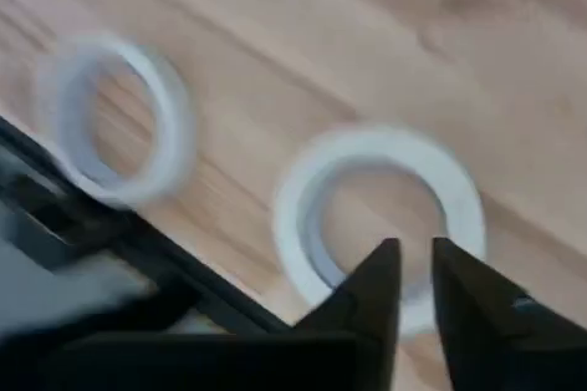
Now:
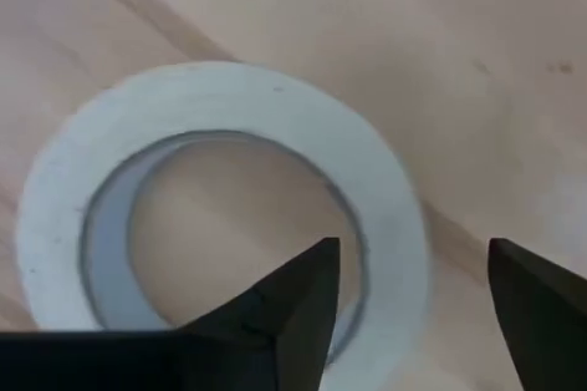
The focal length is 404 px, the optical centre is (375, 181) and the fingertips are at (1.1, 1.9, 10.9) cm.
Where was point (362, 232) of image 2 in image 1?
[444, 211]
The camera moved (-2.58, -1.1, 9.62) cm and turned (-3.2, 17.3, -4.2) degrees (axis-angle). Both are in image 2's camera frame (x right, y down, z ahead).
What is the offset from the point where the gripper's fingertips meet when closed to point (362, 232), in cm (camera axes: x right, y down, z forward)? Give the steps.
Same point in image 1: (444, 211)
Lens distortion: small
With the camera's turn undone = (444, 211) rotated by (3.2, -17.3, 4.2) degrees = (320, 189)
Parallax in y = 189 - 232 = -43 px
Pixels from centre = 189 - 181 = 8 px
Depth = (focal length × move down - pixels from centre × move ahead) / parallax = (404 × (-1.1) - 8 × 9.62) / (-43) = (-444.4 - 76.96) / (-43) = -521.36 / (-43) = 12.1 cm
Right of the camera = (x - centre x) × depth / focal length = (362 - 375) × 12.1 / 404 = -0.4 cm
Down from the camera = (y - centre y) × depth / focal length = (232 - 181) × 12.1 / 404 = 1.5 cm
From the fingertips = (right, down, depth) - fingertips = (-0.4, 1.5, 12.1) - (1.1, 1.9, 10.9) = (-1.5, -0.4, 1.2) cm
Between the fingers? maybe
